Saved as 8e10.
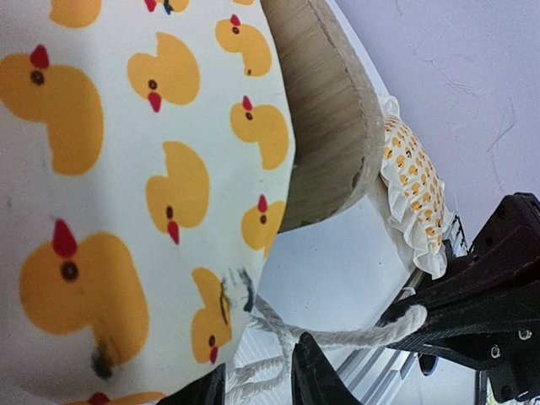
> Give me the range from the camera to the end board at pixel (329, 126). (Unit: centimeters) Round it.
7
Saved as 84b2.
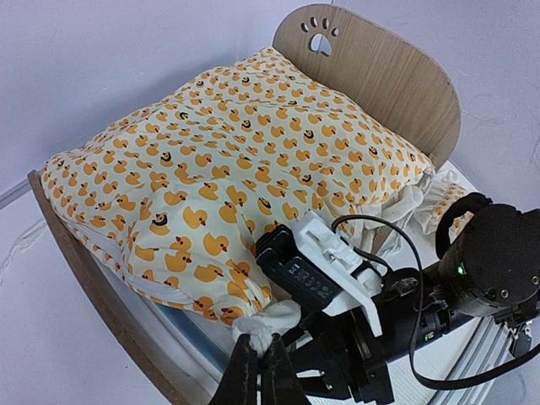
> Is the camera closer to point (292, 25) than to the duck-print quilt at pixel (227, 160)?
no
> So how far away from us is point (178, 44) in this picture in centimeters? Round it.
51
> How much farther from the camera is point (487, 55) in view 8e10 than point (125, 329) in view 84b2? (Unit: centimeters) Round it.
17
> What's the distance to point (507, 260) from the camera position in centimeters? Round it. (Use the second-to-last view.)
9
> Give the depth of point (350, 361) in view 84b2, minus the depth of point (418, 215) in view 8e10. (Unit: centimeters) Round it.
-18
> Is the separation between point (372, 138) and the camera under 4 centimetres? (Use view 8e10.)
no
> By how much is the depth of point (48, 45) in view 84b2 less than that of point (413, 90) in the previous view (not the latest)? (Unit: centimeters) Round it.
18
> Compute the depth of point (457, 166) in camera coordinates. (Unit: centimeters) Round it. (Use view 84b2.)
61
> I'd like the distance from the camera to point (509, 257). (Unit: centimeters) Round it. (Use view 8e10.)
9
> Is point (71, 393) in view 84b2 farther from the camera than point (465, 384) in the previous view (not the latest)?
no
